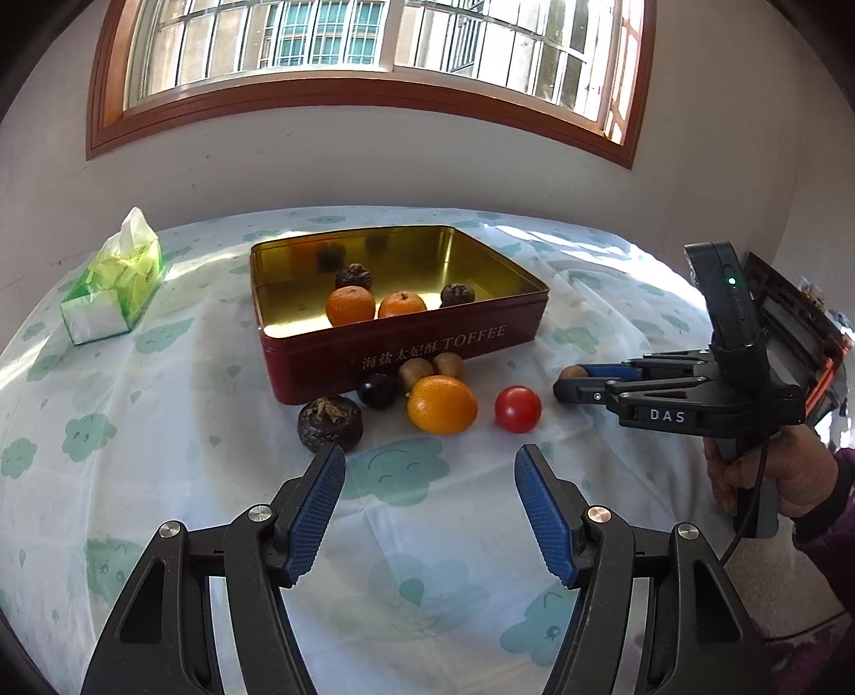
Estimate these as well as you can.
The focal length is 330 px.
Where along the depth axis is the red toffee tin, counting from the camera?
219 mm

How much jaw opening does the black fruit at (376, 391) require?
23 mm

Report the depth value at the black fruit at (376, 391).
198 mm

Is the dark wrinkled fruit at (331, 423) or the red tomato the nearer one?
The dark wrinkled fruit

